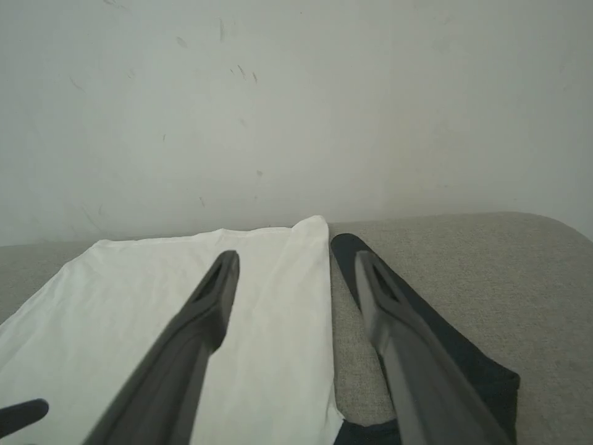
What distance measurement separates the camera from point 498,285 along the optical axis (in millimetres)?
292

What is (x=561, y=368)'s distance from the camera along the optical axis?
0.215 metres

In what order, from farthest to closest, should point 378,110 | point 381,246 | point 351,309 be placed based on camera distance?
point 378,110 → point 381,246 → point 351,309

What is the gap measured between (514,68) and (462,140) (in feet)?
0.372

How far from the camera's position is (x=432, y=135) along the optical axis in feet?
1.548

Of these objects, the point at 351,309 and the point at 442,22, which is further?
the point at 442,22

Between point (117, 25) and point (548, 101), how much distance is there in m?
0.636

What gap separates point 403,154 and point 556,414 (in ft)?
1.263

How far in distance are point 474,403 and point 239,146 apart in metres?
0.508

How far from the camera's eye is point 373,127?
0.476 m

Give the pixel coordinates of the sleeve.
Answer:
[461,364]

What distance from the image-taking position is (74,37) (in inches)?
17.65

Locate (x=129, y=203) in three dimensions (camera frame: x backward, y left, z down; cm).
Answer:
(-61.2, 33.8, -3.8)

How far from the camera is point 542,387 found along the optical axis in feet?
0.671

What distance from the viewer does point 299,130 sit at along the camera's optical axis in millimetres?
491

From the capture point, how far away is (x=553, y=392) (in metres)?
0.201

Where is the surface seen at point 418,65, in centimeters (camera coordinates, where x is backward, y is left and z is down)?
(-42.2, -17.0, -22.0)

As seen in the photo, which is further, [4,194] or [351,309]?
[4,194]
